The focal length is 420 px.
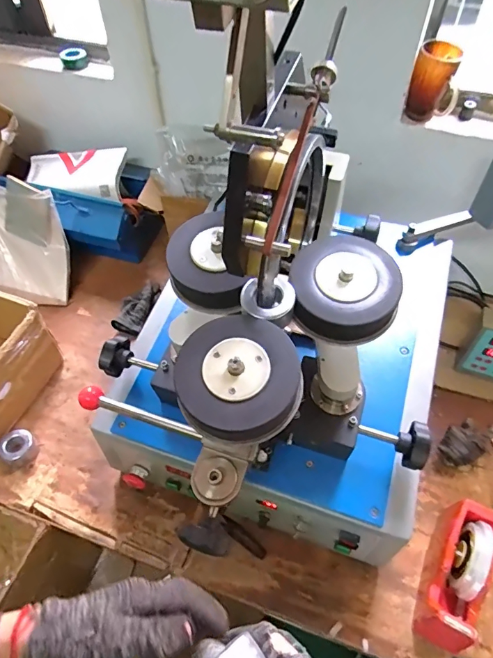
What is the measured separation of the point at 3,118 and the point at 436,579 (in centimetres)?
135.0

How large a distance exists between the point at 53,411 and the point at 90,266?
1.418ft

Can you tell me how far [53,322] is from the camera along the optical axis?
103.9cm

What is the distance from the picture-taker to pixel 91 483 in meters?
0.789

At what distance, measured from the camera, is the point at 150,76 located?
953 mm

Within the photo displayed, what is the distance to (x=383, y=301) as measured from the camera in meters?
0.480

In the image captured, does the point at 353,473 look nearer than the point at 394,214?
Yes

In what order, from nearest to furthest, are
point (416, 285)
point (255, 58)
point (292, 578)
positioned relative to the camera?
point (255, 58), point (292, 578), point (416, 285)

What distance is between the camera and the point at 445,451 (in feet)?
2.556

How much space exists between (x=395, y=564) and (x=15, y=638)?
59.4 centimetres

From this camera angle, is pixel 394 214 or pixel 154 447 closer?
pixel 154 447

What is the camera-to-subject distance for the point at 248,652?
312mm

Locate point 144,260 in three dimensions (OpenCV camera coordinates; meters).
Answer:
(-0.280, -0.189, 1.164)

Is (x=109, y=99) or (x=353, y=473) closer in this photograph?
(x=353, y=473)

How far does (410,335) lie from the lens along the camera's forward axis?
0.701 meters

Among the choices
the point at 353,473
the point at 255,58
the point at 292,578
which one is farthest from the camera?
the point at 292,578

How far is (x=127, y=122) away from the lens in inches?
45.22

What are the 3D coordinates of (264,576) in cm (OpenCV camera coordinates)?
(2.9, 40.7, 68.5)

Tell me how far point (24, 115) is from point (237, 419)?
3.817 ft

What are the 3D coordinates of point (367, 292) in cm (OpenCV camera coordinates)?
(14.0, -4.2, 48.9)

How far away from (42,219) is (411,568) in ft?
3.394

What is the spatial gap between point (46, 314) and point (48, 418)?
0.304 metres

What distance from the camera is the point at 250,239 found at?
1.438 ft
